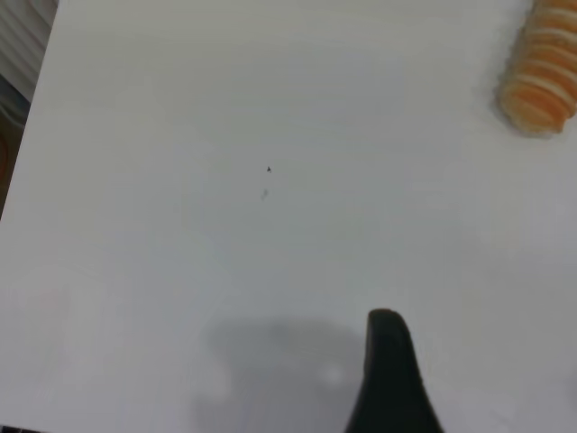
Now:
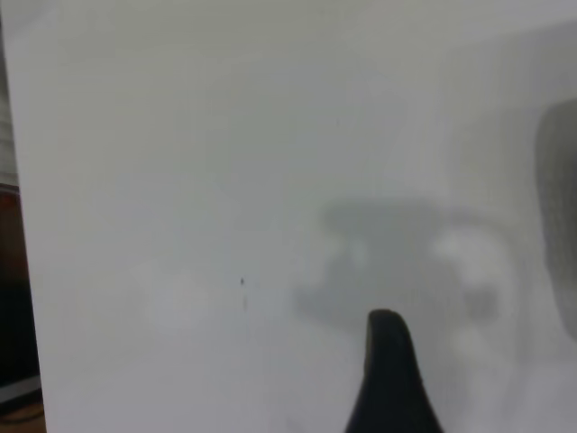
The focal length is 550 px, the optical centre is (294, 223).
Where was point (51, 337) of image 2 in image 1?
[34, 170]
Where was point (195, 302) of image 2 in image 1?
[212, 175]
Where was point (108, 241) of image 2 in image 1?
[136, 88]
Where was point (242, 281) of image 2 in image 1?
[268, 170]
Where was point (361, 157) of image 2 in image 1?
[431, 80]
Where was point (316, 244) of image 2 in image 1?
[361, 151]
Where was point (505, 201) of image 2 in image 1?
[562, 159]
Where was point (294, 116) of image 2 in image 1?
[374, 23]
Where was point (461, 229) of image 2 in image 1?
[513, 174]
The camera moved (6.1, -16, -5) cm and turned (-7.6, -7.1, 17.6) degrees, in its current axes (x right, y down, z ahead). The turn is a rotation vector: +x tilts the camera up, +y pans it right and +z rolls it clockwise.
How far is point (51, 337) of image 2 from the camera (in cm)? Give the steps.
In image 1: (34, 170)
Lens distortion: small
With the camera's turn undone = (34, 170) rotated by (7.6, 7.1, -17.6) degrees = (95, 169)
Shift in y = 169 - 337 = -168 px
Pixels from centre = 169 - 223 = -54 px
Depth = (focal length * move down - pixels from centre * move ahead) / shift = (550 * (-16) - (-54) * (-5)) / (-168) = (-8800 - 270) / (-168) = -9070 / (-168) = 54.0 cm
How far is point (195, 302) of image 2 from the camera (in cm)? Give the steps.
In image 1: (212, 175)
Lens distortion: small
With the camera's turn undone = (212, 175) rotated by (7.6, 7.1, -17.6) degrees = (257, 119)
Shift in y = 119 - 302 = -183 px
Pixels from centre = 119 - 223 = -104 px
Depth = (focal length * move down - pixels from centre * move ahead) / shift = (550 * (-16) - (-104) * (-5)) / (-183) = (-8800 - 520) / (-183) = -9320 / (-183) = 50.9 cm
